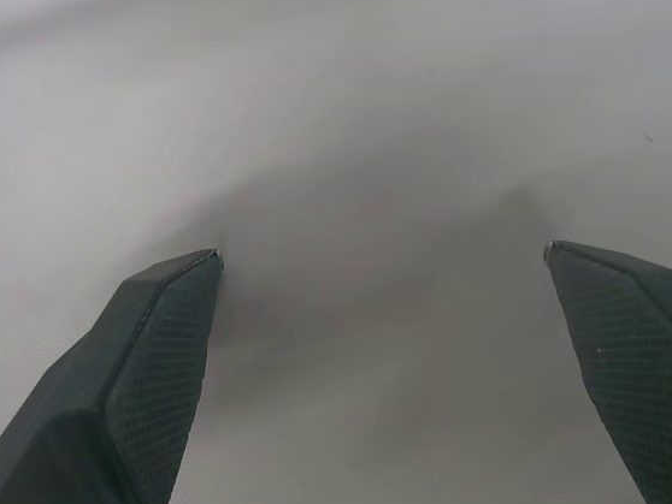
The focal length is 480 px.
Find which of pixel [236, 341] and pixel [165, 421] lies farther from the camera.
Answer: Pixel [236, 341].
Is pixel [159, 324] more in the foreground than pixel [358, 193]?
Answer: Yes.
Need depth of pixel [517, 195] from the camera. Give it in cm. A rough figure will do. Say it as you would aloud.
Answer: Eleven centimetres.
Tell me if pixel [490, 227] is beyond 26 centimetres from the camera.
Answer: No.
